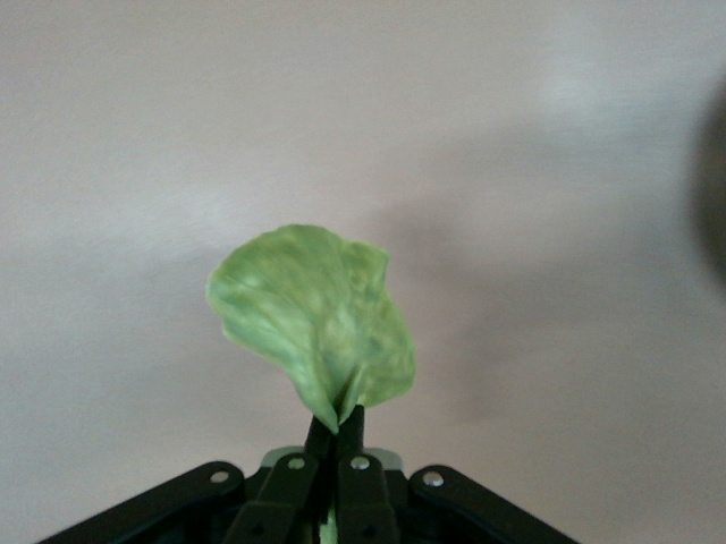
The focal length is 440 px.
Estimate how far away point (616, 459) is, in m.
0.26
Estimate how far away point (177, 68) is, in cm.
23.2
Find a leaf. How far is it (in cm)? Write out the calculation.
Position in the image: (313, 330)
Edges: (248, 242), (408, 388)
Span in the image = sqrt((408 - 248)^2 + (388 - 242)^2) = 217 px
Real span: about 7.2 cm
Depth = focal length * real span / span in the image = 440 * 7.2 / 217 = 14.6 cm
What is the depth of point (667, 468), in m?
0.26
